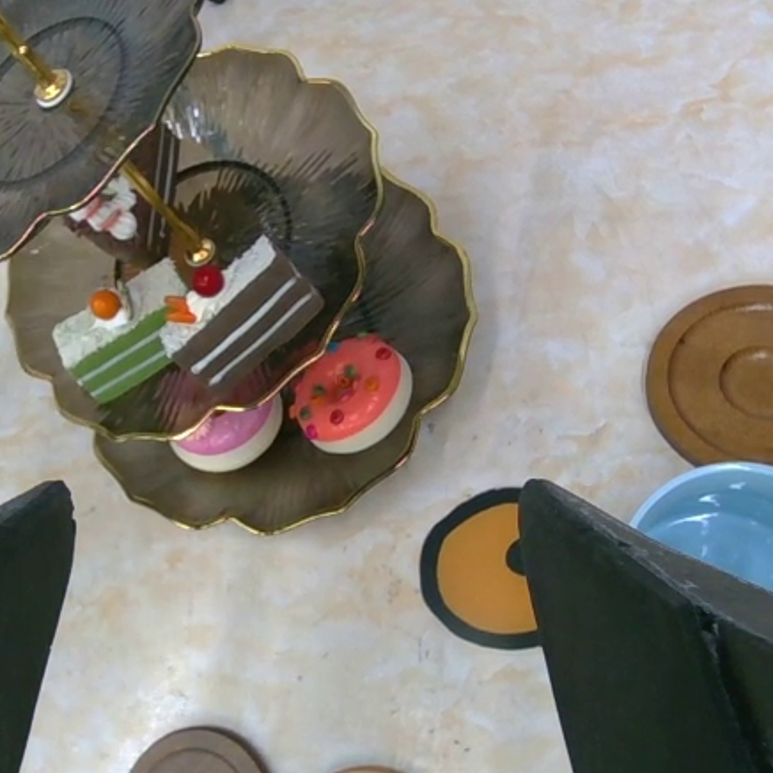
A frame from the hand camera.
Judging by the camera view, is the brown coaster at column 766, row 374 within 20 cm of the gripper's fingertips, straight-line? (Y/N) N
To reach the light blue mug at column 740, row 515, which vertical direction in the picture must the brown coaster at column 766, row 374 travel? down
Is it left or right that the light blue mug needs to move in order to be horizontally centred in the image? left
